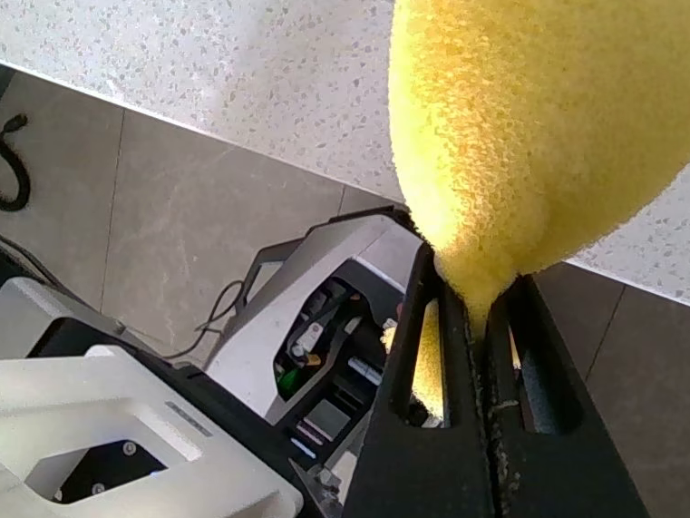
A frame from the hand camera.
Prompt: Checking: how far is pixel (186, 101) from my camera right now? A rough figure will do.
Response: ~37 centimetres.

Prompt: In this picture, how far from the camera is pixel (369, 366)? A rough figure will do.
Response: ~112 centimetres.

Prompt: Calculate the distance from pixel (401, 268) to pixel (277, 284). A rough figure will do.
Response: ~26 centimetres.

Prompt: In this image, is pixel (401, 268) over 200 centimetres away from the camera? Reply YES or NO.
Response: NO.

